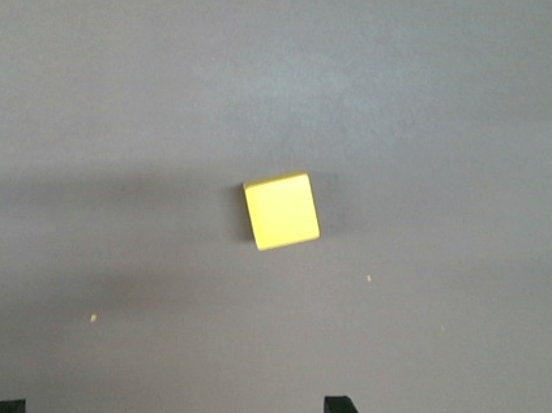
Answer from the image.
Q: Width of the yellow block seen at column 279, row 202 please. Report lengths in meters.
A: 0.048
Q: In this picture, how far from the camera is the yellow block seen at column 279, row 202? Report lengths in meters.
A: 0.379
